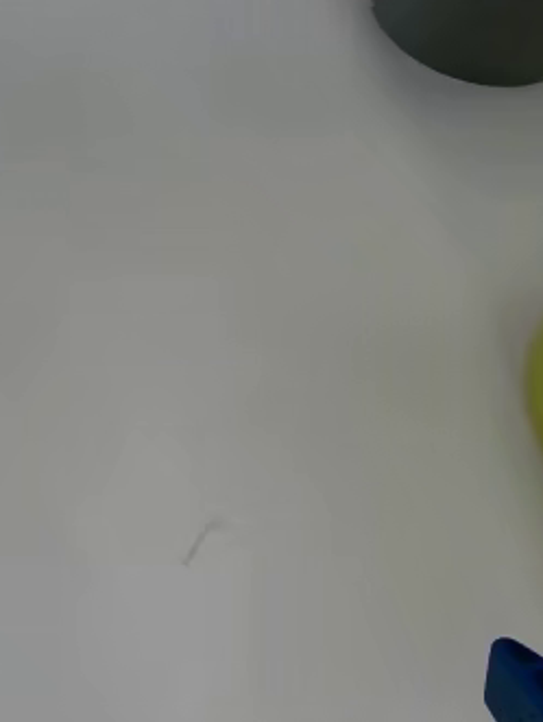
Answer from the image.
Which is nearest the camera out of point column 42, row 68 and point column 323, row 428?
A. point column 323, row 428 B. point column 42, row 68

A. point column 323, row 428

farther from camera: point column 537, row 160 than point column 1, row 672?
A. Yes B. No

A. Yes

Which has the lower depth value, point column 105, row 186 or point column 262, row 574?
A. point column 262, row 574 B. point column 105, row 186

A. point column 262, row 574

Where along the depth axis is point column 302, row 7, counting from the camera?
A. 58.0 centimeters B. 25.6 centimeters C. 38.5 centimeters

A. 58.0 centimeters

